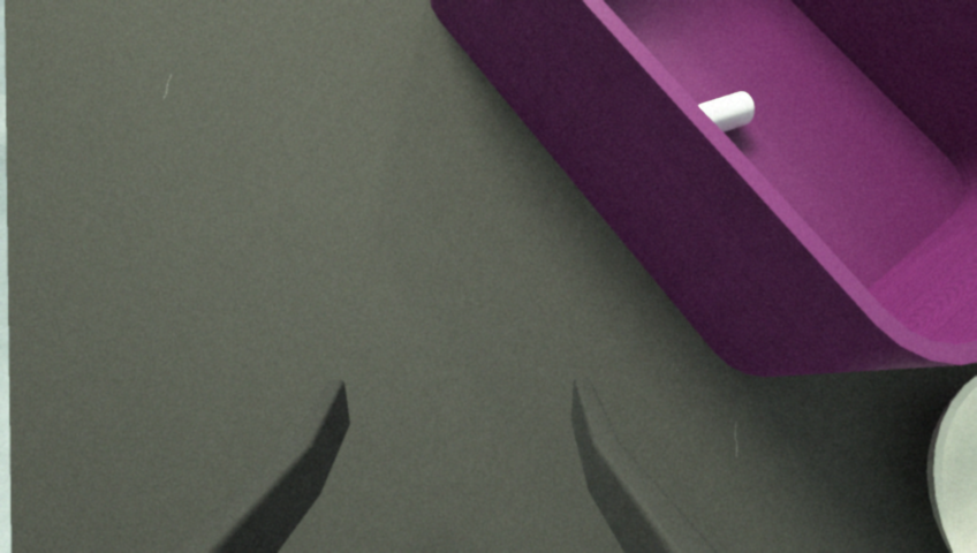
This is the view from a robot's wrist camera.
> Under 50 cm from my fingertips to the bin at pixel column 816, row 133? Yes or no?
Yes.
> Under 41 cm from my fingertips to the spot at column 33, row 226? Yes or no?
Yes.
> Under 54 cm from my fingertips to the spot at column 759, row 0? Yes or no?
Yes.
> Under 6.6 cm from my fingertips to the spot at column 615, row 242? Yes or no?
No.
